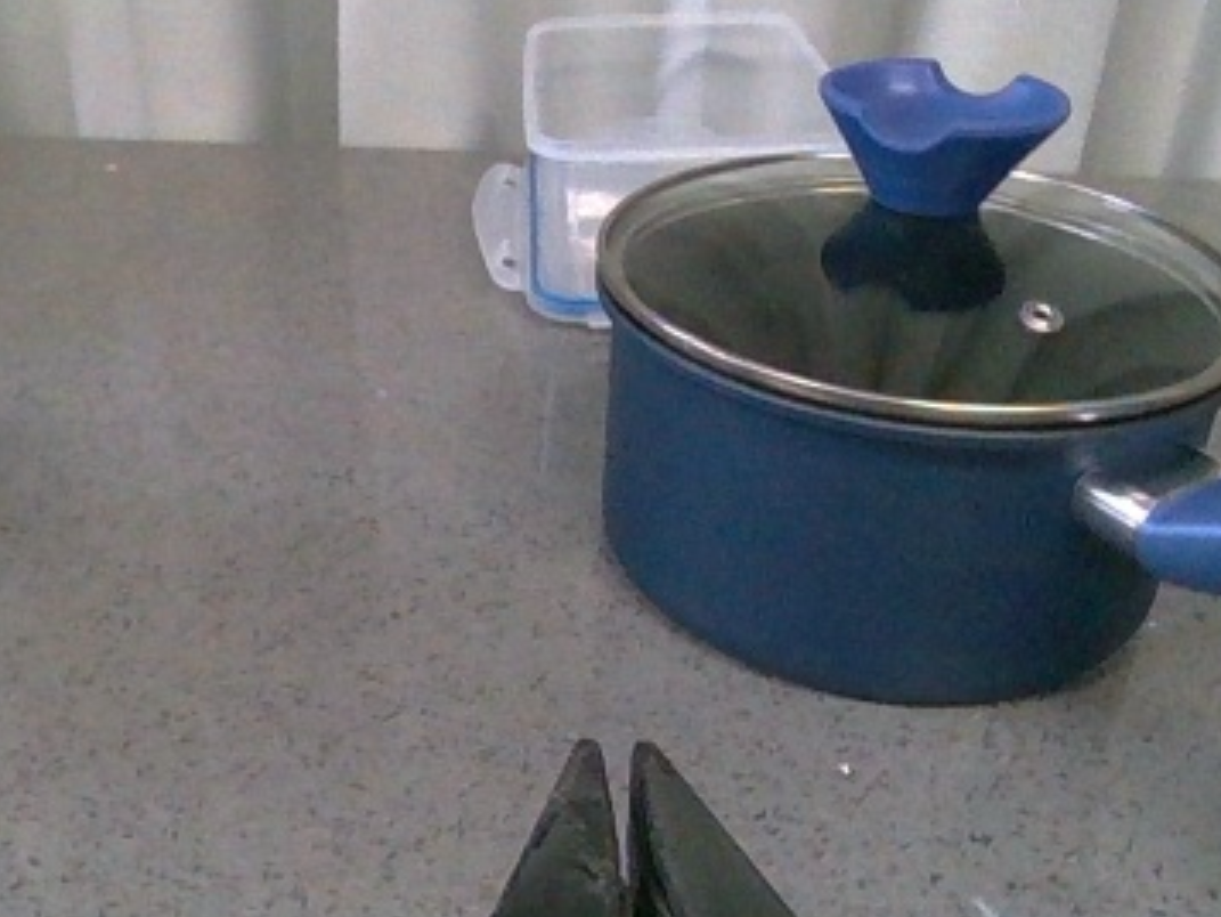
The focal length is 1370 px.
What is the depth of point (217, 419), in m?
0.475
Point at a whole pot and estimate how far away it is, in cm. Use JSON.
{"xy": [925, 504], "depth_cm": 30.6}
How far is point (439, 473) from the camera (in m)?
0.442
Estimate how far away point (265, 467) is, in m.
0.447
